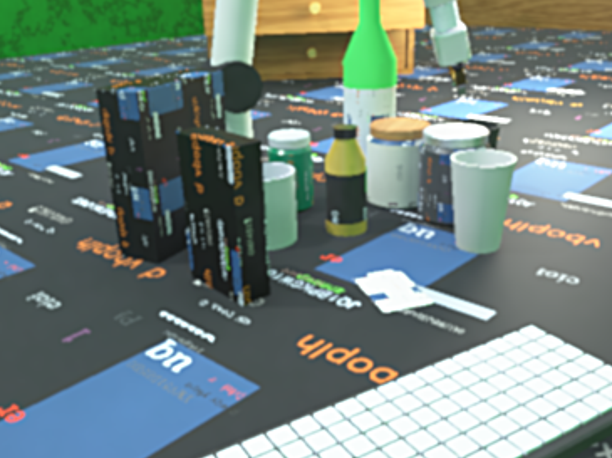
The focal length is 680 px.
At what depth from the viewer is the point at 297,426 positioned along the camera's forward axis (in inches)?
18.67

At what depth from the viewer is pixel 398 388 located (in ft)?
1.683

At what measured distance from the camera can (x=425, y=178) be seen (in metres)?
0.862

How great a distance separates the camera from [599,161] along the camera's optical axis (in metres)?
1.112

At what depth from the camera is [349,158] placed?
32.14 inches

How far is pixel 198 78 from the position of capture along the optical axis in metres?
0.799

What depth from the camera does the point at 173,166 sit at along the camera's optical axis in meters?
0.784

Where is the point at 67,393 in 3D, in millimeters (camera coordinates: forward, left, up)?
(552, 194, -134)

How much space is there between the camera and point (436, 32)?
112.4 cm
